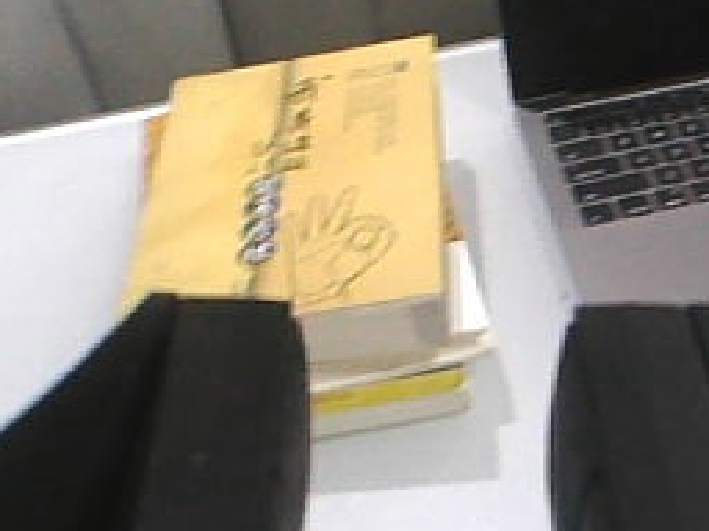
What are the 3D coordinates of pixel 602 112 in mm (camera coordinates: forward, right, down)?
(744, 138, -84)

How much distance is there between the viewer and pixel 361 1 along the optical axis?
1101 millimetres

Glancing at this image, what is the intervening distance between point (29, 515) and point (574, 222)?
2.002 feet

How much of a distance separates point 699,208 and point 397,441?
0.194 metres

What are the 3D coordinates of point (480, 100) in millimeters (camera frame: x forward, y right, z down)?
(792, 74, -96)

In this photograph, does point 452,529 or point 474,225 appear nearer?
point 452,529

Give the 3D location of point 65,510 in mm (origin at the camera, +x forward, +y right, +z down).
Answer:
(84, -17, 14)

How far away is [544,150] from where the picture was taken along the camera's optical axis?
2.389ft

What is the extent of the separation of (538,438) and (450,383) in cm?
4.5

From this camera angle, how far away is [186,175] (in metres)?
0.673

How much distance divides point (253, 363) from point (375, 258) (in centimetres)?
48.7

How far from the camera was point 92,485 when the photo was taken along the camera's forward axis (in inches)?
3.46

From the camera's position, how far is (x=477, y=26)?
1.036m

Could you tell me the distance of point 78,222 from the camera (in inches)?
30.19

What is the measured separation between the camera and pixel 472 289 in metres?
0.616

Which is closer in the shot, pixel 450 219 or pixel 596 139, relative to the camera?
pixel 450 219

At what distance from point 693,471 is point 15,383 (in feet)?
2.024

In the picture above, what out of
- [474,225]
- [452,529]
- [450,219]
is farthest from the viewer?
[474,225]

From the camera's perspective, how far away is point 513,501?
0.568 metres

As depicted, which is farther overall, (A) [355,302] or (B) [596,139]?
(B) [596,139]

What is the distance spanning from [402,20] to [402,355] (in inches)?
21.62

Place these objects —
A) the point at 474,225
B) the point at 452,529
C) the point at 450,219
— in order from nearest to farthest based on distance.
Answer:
1. the point at 452,529
2. the point at 450,219
3. the point at 474,225

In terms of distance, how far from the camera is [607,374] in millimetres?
102
